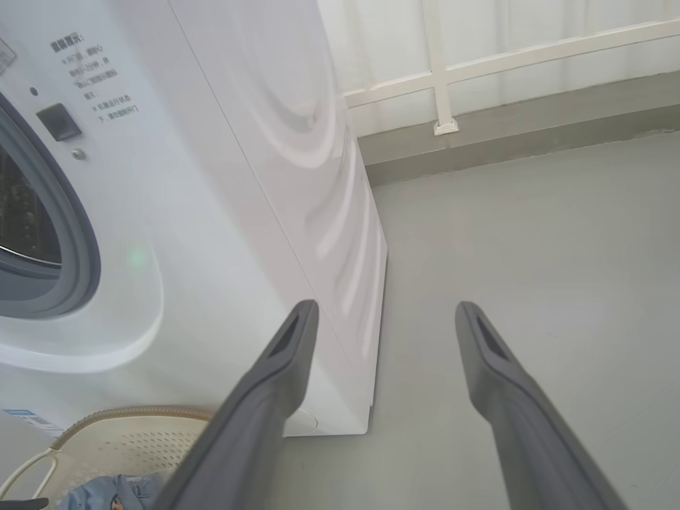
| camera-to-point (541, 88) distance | 1043 millimeters |
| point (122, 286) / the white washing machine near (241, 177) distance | 181 millimeters |
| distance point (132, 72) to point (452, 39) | 999 millimeters |
